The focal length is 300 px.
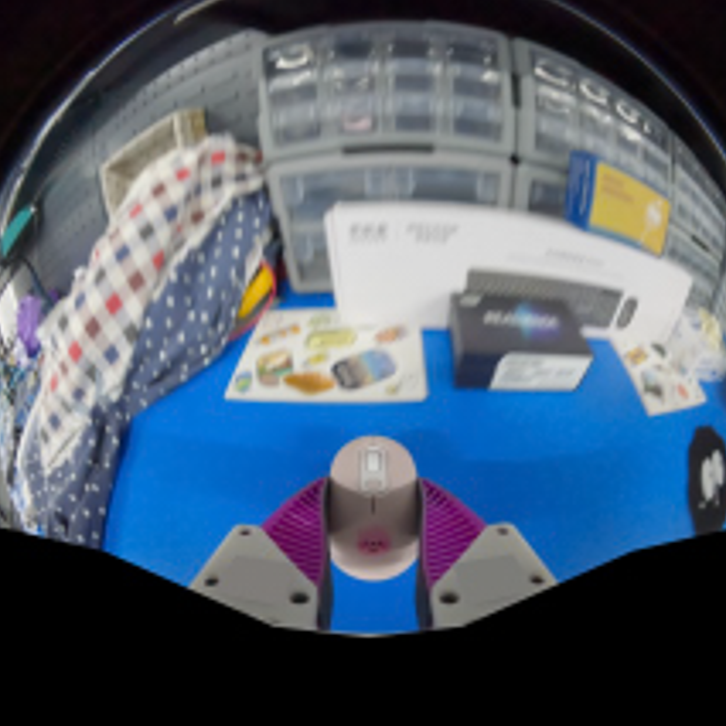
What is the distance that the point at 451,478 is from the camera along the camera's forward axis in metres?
0.219

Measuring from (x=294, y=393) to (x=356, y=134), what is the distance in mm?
290

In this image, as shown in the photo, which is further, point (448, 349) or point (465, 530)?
point (448, 349)

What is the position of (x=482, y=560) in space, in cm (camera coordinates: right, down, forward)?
(3.9, 6.5, 7.6)

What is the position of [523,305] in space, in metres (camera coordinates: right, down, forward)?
(0.171, -0.063, 0.282)

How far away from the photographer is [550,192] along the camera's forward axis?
25.3 cm

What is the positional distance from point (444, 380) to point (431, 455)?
0.280 ft

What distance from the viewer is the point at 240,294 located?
33.0 cm

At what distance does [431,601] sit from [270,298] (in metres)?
0.397

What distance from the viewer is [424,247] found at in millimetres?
278

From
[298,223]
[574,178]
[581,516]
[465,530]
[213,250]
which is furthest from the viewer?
[298,223]

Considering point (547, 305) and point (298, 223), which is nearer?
point (547, 305)

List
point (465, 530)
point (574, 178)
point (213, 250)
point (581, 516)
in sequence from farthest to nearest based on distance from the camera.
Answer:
point (213, 250) → point (574, 178) → point (581, 516) → point (465, 530)

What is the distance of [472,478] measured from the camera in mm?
217

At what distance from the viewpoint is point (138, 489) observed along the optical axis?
0.725 feet

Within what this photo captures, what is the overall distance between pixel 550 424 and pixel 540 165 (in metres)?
0.287

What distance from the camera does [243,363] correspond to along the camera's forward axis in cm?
33.5

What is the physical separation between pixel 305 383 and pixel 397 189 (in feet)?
0.782

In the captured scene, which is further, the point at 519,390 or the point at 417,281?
the point at 417,281

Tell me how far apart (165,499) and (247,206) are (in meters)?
0.346

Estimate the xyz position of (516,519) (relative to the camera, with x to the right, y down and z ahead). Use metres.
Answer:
(0.119, 0.122, 0.185)

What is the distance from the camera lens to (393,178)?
286mm

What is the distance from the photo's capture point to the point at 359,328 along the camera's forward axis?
0.356 meters
